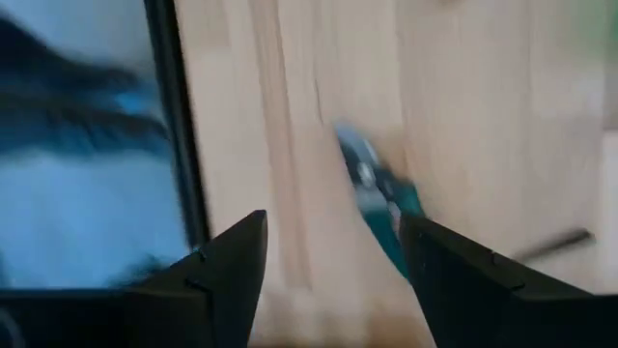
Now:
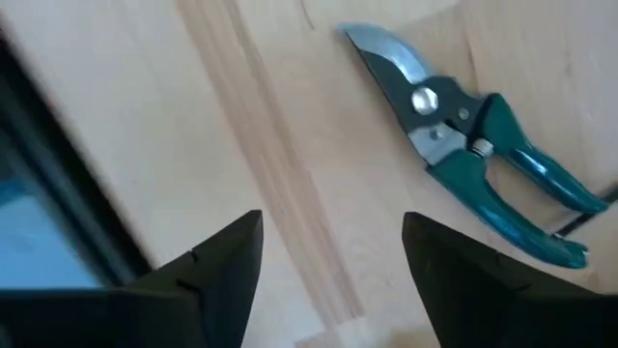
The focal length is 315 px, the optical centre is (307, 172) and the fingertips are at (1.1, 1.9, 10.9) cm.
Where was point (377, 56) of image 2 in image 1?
[348, 145]
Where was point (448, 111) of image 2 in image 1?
[380, 182]
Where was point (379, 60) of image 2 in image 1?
[348, 148]
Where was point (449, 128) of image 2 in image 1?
[377, 190]
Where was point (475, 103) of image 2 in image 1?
[396, 182]
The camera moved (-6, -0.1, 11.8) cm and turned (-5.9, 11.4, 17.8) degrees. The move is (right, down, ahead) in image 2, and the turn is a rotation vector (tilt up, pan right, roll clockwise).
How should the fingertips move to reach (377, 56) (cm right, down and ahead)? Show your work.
Match in image 1: (348, 145)
Lens distortion: small
Corrected for the turn = (348, 145) rotated by (5.9, -11.4, -17.8) degrees = (271, 111)
Shift in x = 271 - 377 = -106 px
Pixels from centre = 271 - 307 = -36 px
Depth = (focal length · move right - pixels from centre · move ahead) / shift = (315 · (-6) - (-36) · 11.8) / (-106) = (-1890 - (-424.8)) / (-106) = -1465.2 / (-106) = 13.8 cm
Right of the camera = (x - centre x) · depth / focal length = (377 - 307) · 13.8 / 315 = 3.1 cm
Down from the camera = (y - centre y) · depth / focal length = (56 - 172) · 13.8 / 315 = -5.1 cm
From the fingertips = (right, down, depth) - fingertips = (3.1, -5.1, 13.8) - (1.1, 1.9, 10.9) = (2.0, -7.0, 2.9) cm
Between the fingers? no
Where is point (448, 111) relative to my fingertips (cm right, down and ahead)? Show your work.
Match in image 1: (380, 182)
Lens distortion: small
Corrected for the turn = (380, 182) rotated by (5.9, -11.4, -17.8) degrees = (312, 137)
Shift in x = 312 - 448 = -136 px
Pixels from centre = 312 - 307 = 5 px
Depth = (focal length · move right - pixels from centre · move ahead) / shift = (315 · (-6) - 5 · 11.8) / (-136) = (-1890 - 59) / (-136) = -1949 / (-136) = 14.3 cm
Right of the camera = (x - centre x) · depth / focal length = (448 - 307) · 14.3 / 315 = 6.4 cm
Down from the camera = (y - centre y) · depth / focal length = (111 - 172) · 14.3 / 315 = -2.8 cm
From the fingertips = (right, down, depth) - fingertips = (6.4, -2.8, 14.3) - (1.1, 1.9, 10.9) = (5.3, -4.7, 3.4) cm
Between the fingers? no
